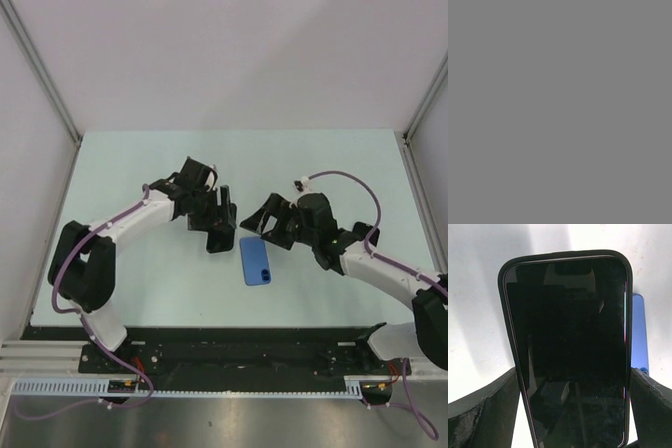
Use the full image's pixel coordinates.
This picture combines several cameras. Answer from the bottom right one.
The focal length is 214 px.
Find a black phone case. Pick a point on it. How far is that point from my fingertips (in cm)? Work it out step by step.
Where the fingertips would meet: pixel (575, 373), depth ~ 14.9 cm
Black phone case: pixel (502, 275), depth ~ 12.0 cm
Ahead = object depth - fingertip depth = 12.0 - 14.9 = -2.9 cm
Right of the fingertips ~ -4.1 cm
Down from the fingertips ~ -5.9 cm
Distance = sqrt(ahead**2 + right**2 + down**2) = sqrt((-2.9)**2 + (-4.1)**2 + (-5.9)**2) = 7.7 cm
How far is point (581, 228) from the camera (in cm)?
19.5
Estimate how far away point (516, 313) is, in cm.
12.7
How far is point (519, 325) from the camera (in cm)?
13.0
